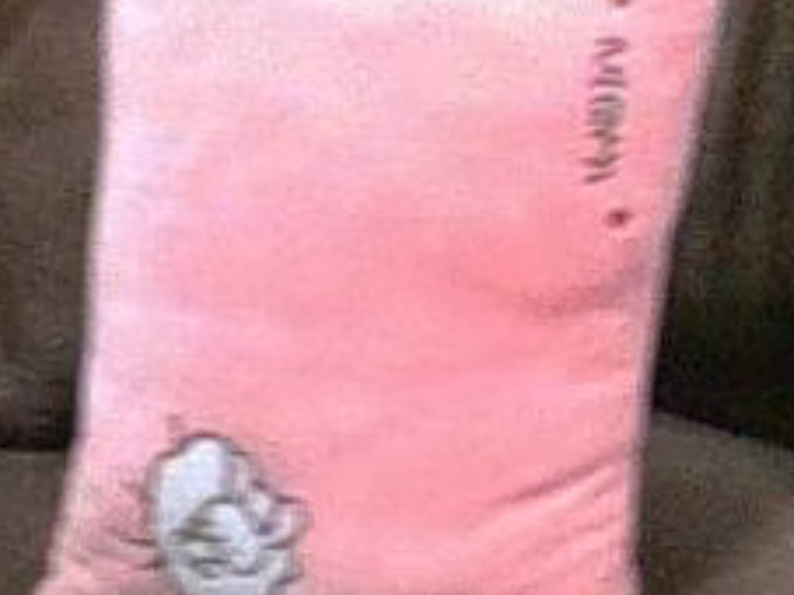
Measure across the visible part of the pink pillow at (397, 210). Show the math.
True size ≈ 23.9 cm
Opposite edges: (104, 185), (669, 235)
Size in pixels = √((669 − 104)² + (235 − 185)²) = 567 px
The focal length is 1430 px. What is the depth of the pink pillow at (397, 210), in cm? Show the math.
Distance from the camera = focal length × true size / size in pixels = 1430 × 23.9 / 567 = 60.3 cm
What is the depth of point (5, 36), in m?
0.787
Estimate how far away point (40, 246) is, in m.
0.777
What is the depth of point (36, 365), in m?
0.804
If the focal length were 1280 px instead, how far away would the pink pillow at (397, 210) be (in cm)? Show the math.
Distance from the camera = focal length × true size / size in pixels = 1280 × 23.9 / 567 = 54.0 cm
